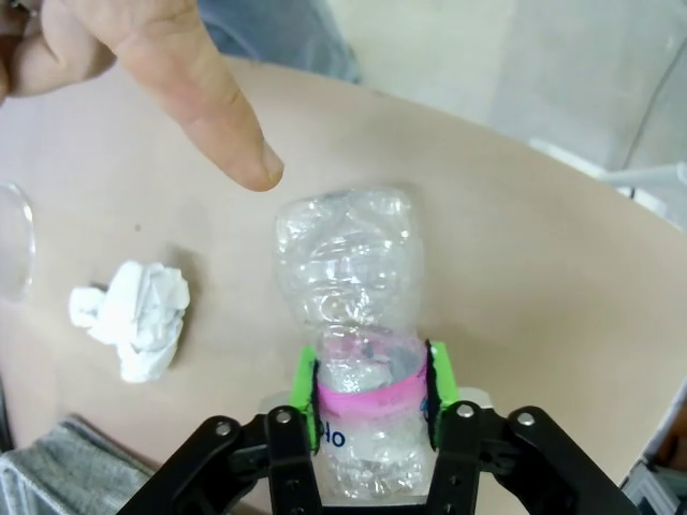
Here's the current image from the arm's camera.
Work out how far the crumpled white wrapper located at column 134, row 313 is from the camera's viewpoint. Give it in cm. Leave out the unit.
14.5
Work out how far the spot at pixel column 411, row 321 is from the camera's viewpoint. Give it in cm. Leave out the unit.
13.2
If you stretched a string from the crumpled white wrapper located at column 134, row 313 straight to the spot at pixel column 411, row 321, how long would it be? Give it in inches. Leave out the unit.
4.3
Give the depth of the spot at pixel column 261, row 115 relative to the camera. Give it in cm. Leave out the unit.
16.5
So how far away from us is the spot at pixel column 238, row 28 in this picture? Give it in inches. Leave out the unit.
17.2
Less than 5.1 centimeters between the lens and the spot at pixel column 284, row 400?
No
